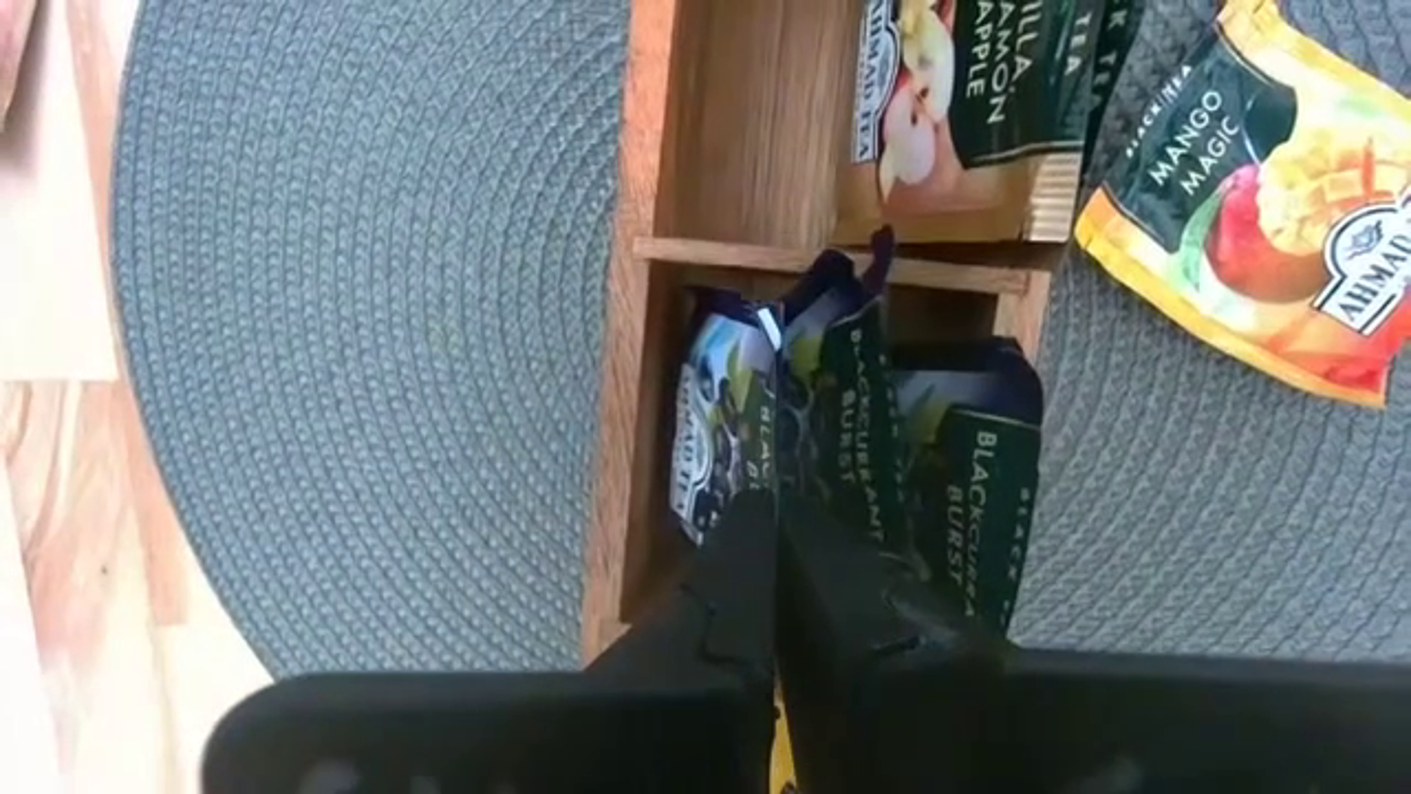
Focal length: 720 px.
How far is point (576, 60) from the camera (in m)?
0.178
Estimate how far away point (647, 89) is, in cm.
12.9
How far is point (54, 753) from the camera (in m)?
0.238
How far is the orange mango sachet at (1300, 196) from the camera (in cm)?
14.6
